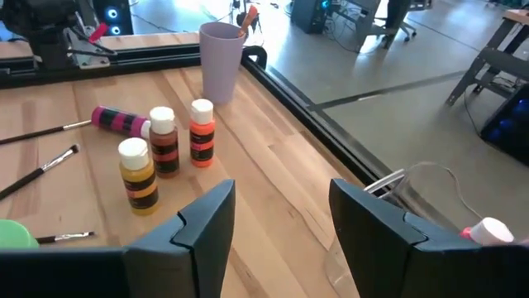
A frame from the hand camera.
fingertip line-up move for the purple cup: 8.0 cm left, 5.7 cm up.
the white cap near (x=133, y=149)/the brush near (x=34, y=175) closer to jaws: The white cap.
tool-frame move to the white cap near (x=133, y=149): 14.0 cm left, 4.0 cm down, 15.1 cm forward.
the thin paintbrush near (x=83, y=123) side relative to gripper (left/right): Left.
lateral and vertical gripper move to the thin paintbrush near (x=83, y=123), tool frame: 29.0 cm left, 5.7 cm down.
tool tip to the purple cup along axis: 36.9 cm.
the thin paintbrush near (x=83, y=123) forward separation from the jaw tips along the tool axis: 30.3 cm.
